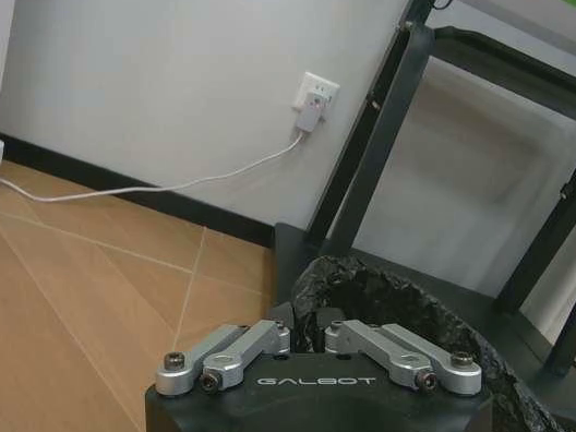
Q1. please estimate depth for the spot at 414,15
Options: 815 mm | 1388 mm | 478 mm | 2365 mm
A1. 815 mm

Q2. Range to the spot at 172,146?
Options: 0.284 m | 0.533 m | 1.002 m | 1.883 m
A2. 1.002 m

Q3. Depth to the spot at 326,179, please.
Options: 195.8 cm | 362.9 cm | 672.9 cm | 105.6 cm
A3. 105.6 cm

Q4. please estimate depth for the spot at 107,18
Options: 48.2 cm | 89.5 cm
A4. 89.5 cm

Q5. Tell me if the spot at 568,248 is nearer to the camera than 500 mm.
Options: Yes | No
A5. No

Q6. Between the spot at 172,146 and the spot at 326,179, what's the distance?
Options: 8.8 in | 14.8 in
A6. 14.8 in

